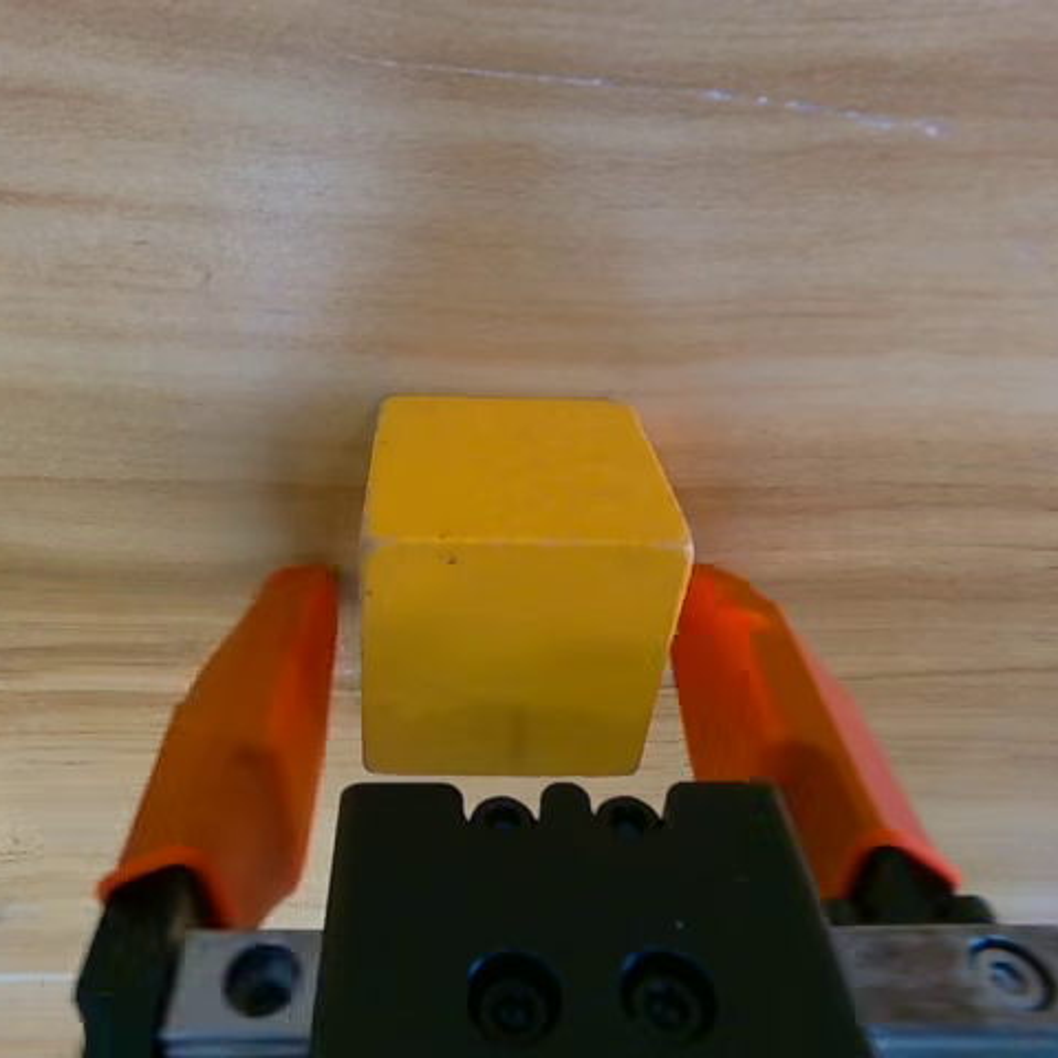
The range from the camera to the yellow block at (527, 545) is 10cm.
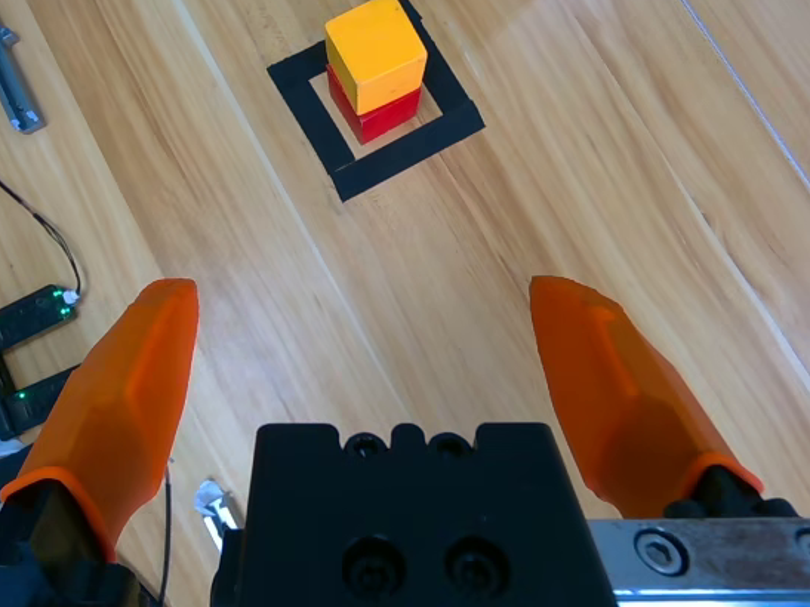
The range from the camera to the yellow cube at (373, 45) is 30cm.
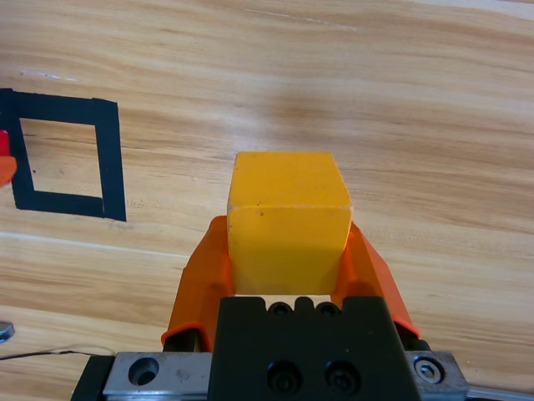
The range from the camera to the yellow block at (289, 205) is 10cm.
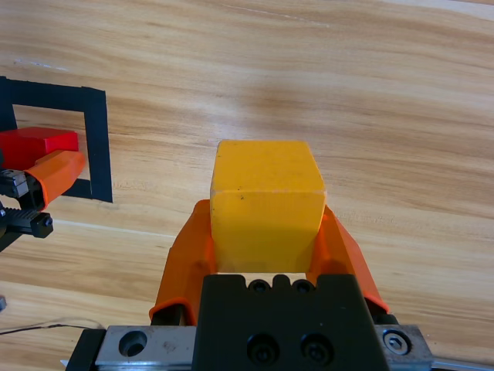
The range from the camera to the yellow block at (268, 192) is 10cm.
